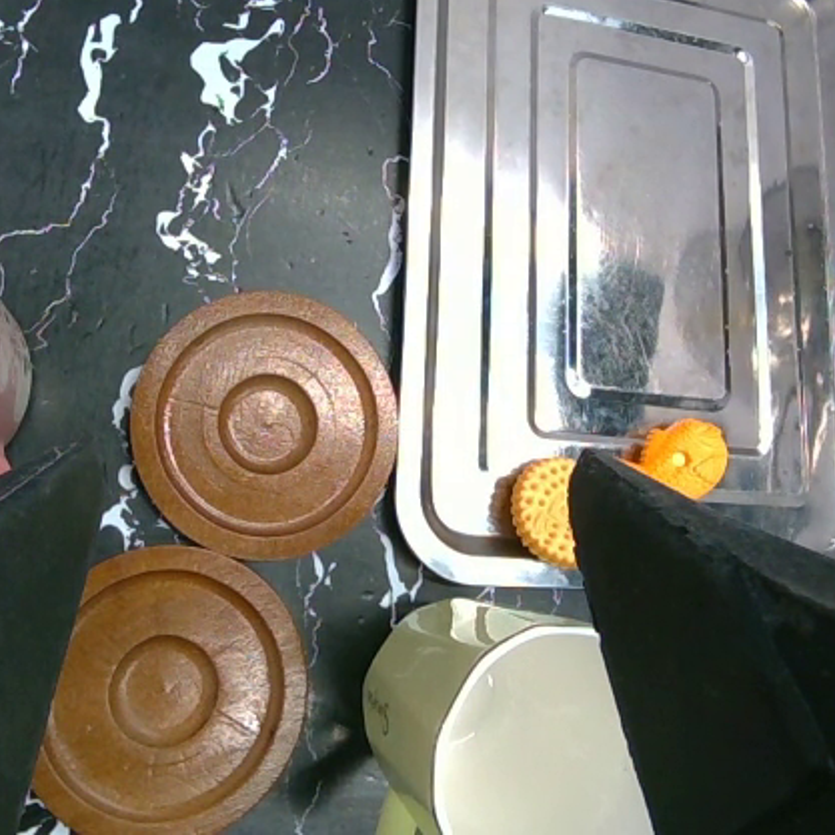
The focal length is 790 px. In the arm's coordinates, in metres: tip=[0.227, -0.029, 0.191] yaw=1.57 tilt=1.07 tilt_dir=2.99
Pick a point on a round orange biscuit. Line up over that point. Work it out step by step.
Round orange biscuit: at (541, 493)
Where the gripper would land: (230, 482)
Error right in the picture ≈ 0.131 m
Error up in the picture ≈ -0.004 m
Picture right, in the arm's axes = (cos(yaw), sin(yaw)) = (cos(1.57), sin(1.57)) = (0.001, 1.000)
Picture up, in the arm's axes = (-sin(yaw), cos(yaw)) = (-1.000, 0.001)
Move = error right × picture right + error up × picture up = 0.131 × (0.001, 1.000) + (-0.004) × (-1.000, 0.001) = (0.004, 0.131) m
New position = tip + move = (0.227, -0.029) + (0.004, 0.131) = (0.231, 0.102) m
Distance to move = √(0.004² + 0.131²) = 0.131 m
Lined up already (within 0.02 m)? 0.131 ≥ 0.02, so no
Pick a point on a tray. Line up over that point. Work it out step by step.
Tray: at (639, 179)
Where the gripper would land: (230, 482)
Error right in the picture ≈ 0.201 m
Error up in the picture ≈ 0.152 m
Picture right, in the arm's axes = (cos(yaw), sin(yaw)) = (cos(1.57), sin(1.57)) = (0.001, 1.000)
Picture up, in the arm's axes = (-sin(yaw), cos(yaw)) = (-1.000, 0.001)
Move = error right × picture right + error up × picture up = 0.201 × (0.001, 1.000) + 0.152 × (-1.000, 0.001) = (-0.152, 0.201) m
New position = tip + move = (0.227, -0.029) + (-0.152, 0.201) = (0.075, 0.172) m
Distance to move = √((-0.152)² + 0.201²) = 0.252 m
Lined up already (within 0.02 m)? 0.252 ≥ 0.02, so no
